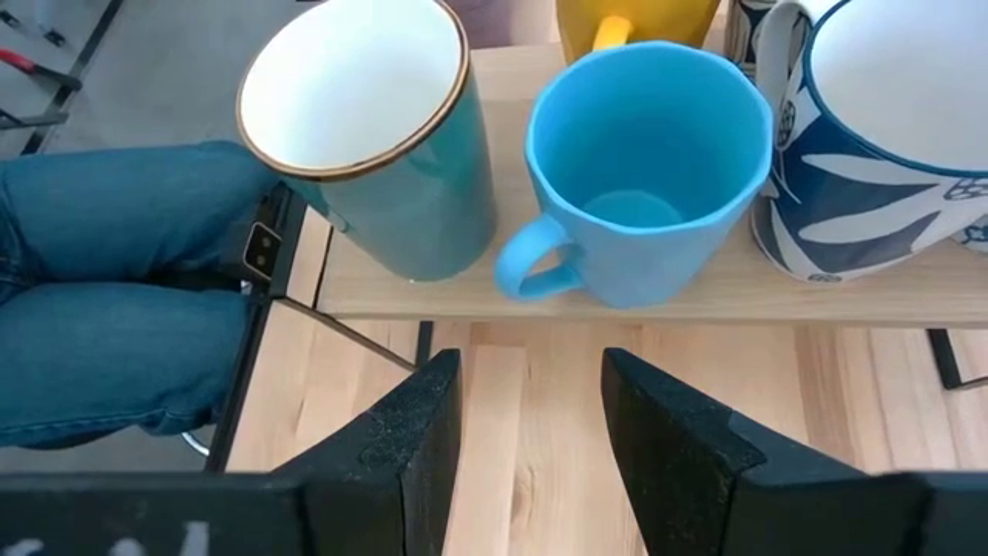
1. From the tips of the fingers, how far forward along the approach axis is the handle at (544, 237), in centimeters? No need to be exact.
10
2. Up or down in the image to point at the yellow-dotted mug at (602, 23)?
up
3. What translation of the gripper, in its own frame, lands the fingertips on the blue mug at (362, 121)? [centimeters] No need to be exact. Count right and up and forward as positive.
(-6, +4, +11)
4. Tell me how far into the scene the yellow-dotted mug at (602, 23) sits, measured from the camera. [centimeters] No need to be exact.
23
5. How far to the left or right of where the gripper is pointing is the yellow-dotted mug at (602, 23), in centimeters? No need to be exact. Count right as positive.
+4
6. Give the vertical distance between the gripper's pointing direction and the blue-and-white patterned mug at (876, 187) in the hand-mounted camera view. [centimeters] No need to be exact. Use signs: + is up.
+3
